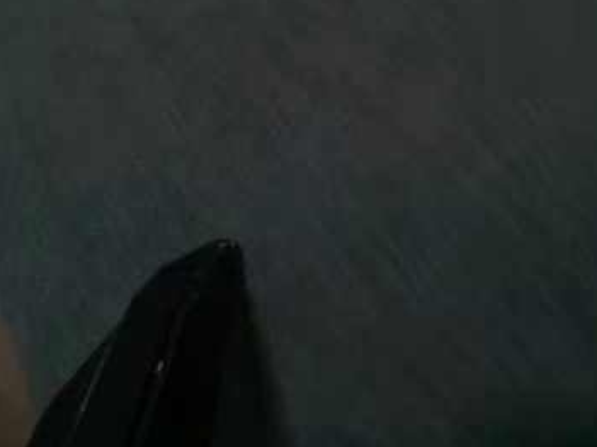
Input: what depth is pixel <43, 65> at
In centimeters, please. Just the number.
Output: 14.9
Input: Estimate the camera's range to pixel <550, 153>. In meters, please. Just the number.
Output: 0.108
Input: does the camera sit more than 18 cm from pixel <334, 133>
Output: No
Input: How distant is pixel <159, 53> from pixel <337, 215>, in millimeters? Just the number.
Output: 52
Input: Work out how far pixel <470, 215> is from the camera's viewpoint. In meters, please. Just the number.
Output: 0.108
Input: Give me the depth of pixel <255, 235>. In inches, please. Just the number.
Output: 4.5
